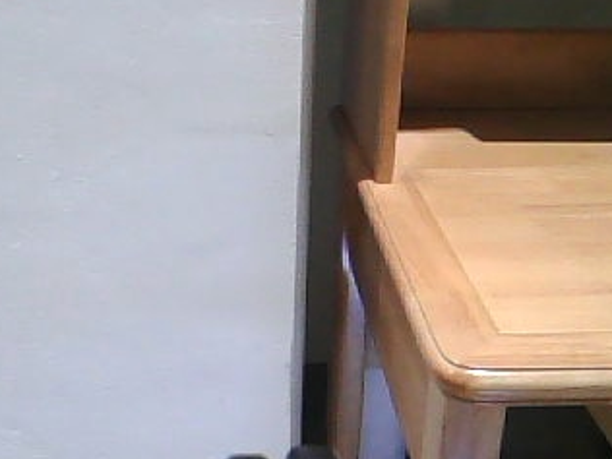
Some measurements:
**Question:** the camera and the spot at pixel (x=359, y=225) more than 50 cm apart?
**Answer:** Yes.

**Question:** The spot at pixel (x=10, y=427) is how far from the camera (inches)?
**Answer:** 33.9 in.

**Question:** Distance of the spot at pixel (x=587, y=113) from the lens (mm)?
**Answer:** 1011 mm.

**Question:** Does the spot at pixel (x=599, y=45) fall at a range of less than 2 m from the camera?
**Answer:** Yes.

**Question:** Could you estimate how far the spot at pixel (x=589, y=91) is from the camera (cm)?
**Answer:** 102.7 cm.

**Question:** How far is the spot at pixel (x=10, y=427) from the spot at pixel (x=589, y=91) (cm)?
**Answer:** 67.2 cm.

